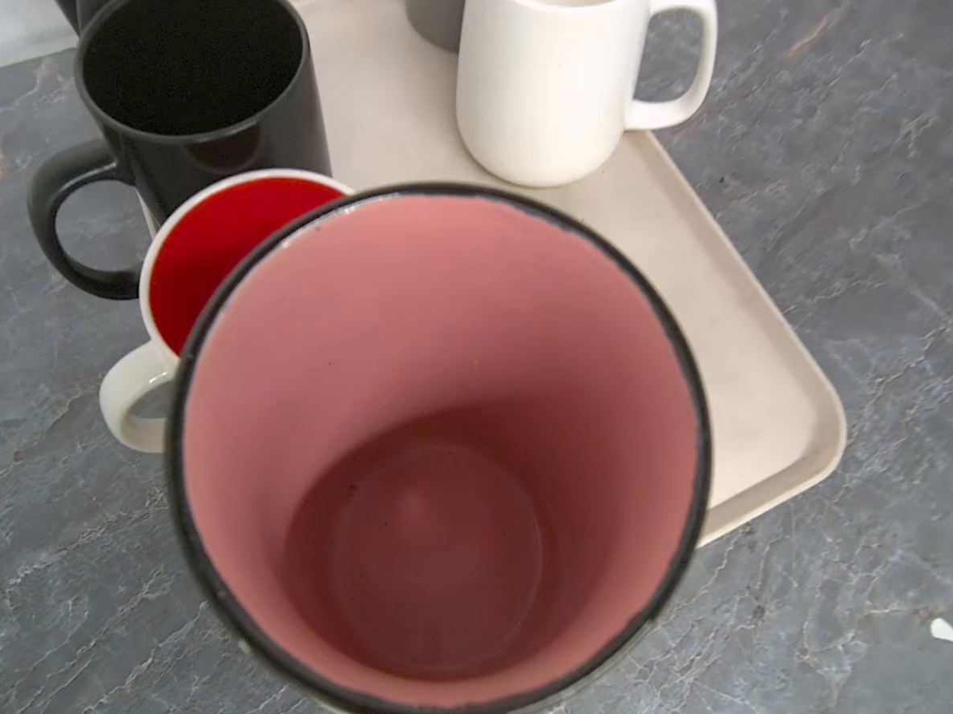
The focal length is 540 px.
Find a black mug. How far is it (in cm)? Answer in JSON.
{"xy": [198, 83], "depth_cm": 22.2}
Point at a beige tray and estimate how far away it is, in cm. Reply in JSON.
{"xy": [385, 76], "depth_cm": 32.3}
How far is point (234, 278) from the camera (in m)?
0.09
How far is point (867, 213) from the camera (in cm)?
31.1
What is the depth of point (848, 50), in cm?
35.8
